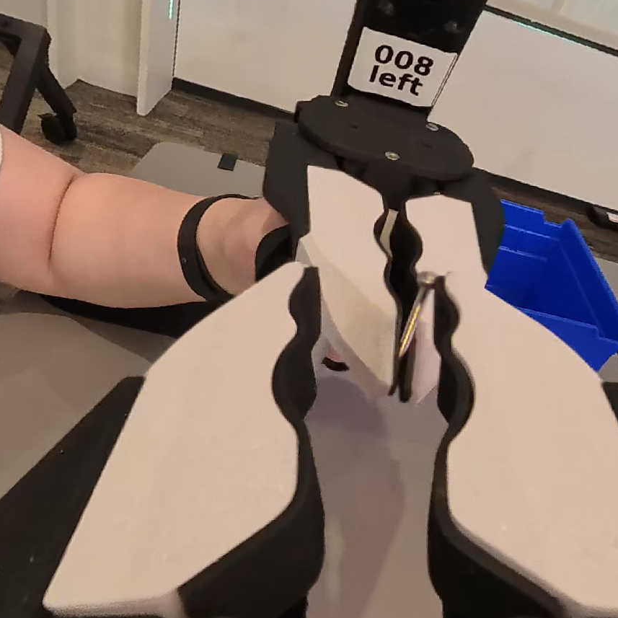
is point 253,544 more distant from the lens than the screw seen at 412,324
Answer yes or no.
no
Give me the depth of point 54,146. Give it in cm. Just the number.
225.2
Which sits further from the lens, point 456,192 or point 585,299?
point 585,299
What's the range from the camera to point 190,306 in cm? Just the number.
49.4
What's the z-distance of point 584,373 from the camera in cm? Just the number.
8.9
